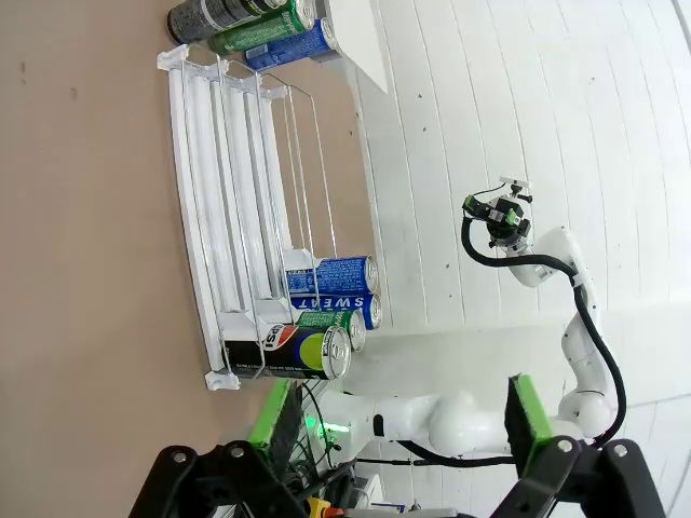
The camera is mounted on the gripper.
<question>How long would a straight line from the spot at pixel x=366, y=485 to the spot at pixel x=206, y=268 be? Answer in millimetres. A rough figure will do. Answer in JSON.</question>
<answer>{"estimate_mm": 1024}</answer>
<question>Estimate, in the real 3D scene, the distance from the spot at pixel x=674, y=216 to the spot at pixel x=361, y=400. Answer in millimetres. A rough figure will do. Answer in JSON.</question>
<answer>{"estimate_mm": 1830}</answer>
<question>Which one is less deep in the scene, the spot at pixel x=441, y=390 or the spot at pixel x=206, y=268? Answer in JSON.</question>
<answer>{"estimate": "spot at pixel x=206, y=268"}</answer>
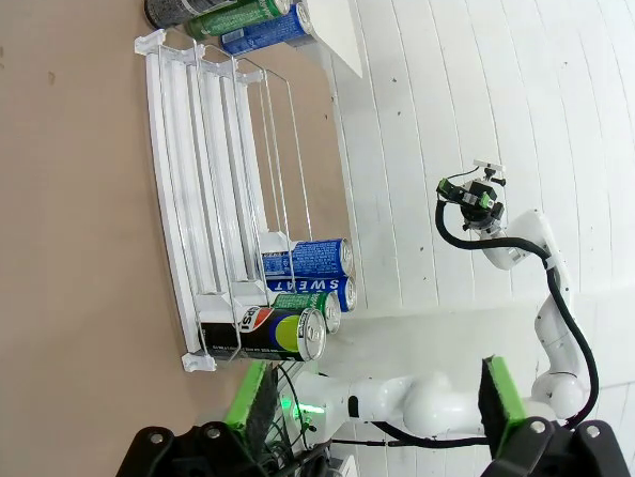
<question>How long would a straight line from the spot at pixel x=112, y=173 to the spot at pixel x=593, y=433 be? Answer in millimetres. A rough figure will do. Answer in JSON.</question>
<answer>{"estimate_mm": 389}</answer>
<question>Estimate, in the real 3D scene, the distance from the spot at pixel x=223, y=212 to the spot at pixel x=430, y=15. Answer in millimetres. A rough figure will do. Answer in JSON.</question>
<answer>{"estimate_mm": 1806}</answer>
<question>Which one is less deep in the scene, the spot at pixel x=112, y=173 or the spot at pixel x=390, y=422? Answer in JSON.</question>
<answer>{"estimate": "spot at pixel x=112, y=173"}</answer>
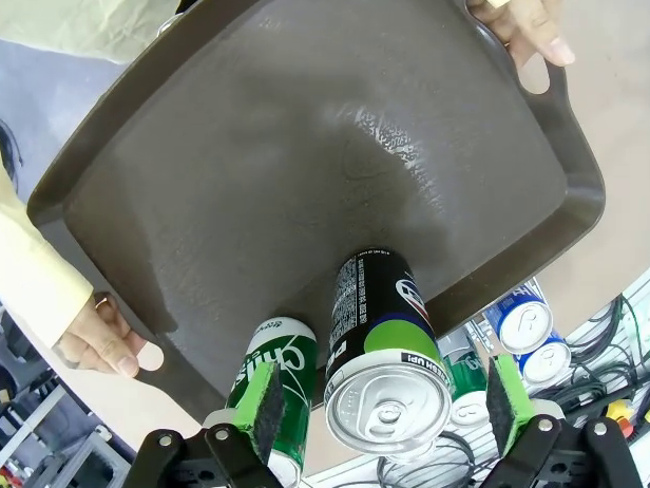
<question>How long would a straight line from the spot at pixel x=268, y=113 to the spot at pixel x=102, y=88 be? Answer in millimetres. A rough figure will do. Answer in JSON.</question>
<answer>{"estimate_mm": 1376}</answer>
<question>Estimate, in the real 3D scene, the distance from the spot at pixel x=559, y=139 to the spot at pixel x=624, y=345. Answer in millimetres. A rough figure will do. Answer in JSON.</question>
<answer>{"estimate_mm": 657}</answer>
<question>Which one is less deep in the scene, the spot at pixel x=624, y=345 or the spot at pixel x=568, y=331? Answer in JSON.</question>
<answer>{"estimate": "spot at pixel x=568, y=331"}</answer>
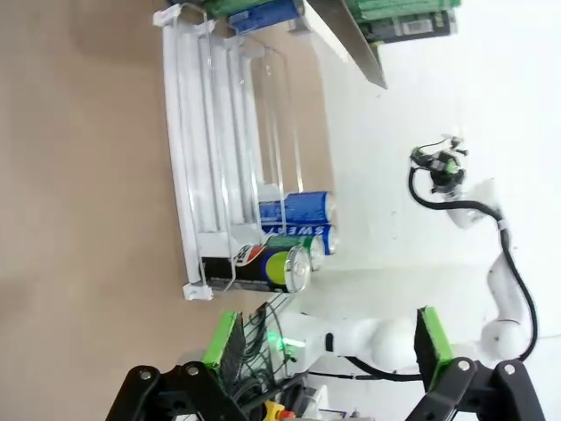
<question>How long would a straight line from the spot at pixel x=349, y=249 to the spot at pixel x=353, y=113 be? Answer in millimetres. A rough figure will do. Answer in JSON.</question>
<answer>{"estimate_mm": 843}</answer>
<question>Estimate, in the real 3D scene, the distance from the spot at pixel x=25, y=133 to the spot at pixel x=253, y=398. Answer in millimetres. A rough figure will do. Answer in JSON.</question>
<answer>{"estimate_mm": 780}</answer>
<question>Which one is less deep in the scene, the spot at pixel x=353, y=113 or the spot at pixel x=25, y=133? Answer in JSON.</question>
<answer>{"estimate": "spot at pixel x=25, y=133"}</answer>
